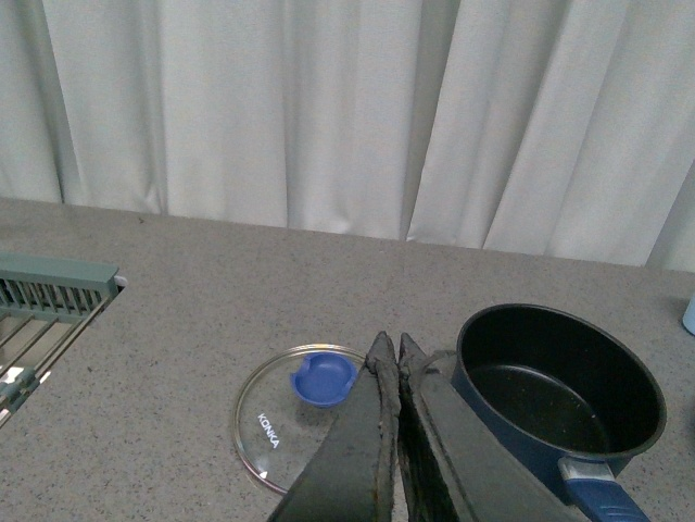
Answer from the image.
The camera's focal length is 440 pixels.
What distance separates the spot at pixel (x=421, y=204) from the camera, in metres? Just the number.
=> 0.664
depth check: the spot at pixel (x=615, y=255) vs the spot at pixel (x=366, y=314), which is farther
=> spot at pixel (x=615, y=255)
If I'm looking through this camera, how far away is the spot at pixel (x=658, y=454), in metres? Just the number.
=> 0.405
